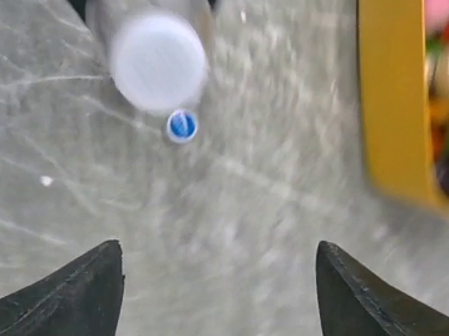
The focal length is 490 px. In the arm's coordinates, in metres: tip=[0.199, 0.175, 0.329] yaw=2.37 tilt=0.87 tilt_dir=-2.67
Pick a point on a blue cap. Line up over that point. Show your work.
Blue cap: pixel (182, 123)
Spot straight below the gripper: (107, 190)
Error right in the image ≈ 0.068 m
Error up in the image ≈ 0.062 m
Image right, in the arm's axes = (cos(yaw), sin(yaw)) = (cos(2.37), sin(2.37)) = (-0.717, 0.697)
Image up, in the arm's axes = (-sin(yaw), cos(yaw)) = (-0.697, -0.717)
Move = error right × image right + error up × image up = 0.068 × (-0.717, 0.697) + 0.062 × (-0.697, -0.717) = (-0.092, 0.003) m
Goal = tip + move = (0.199, 0.175) + (-0.092, 0.003) = (0.107, 0.178) m
Length of the move = √((-0.092)² + 0.003²) = 0.092 m
Lined up to begin with (within 0.02 m)? 0.092 ≥ 0.02, so no
